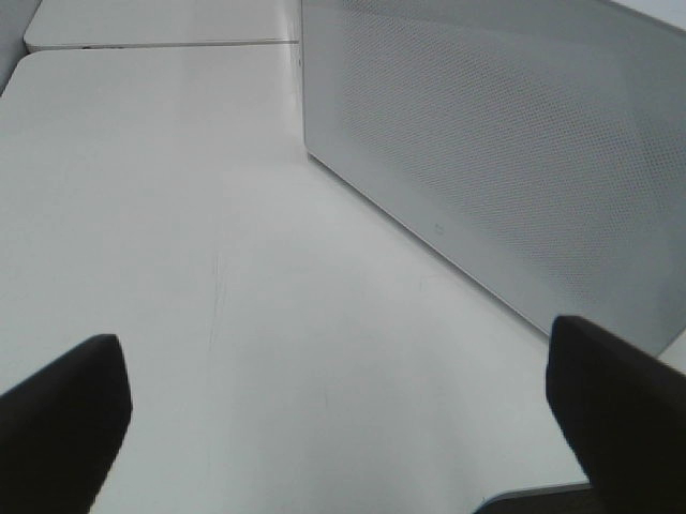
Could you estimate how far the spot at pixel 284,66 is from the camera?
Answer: 0.667 metres.
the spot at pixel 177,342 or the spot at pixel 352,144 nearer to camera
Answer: The spot at pixel 177,342.
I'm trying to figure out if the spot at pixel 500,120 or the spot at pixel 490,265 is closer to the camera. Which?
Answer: The spot at pixel 500,120.
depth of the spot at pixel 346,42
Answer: 0.414 metres.
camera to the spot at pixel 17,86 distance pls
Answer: 0.628 metres.
